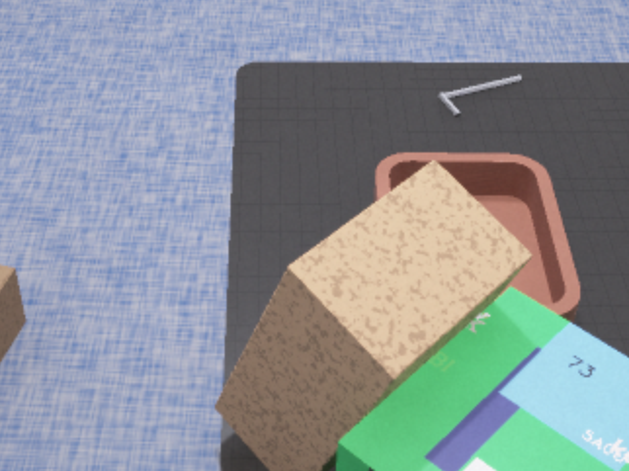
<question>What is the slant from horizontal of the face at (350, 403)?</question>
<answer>~90°</answer>
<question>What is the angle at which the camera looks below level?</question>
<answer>~43°</answer>
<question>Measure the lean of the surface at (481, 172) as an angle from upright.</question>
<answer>~0°</answer>
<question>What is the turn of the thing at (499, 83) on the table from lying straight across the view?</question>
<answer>~23°</answer>
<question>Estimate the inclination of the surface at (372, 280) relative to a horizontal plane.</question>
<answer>~20°</answer>
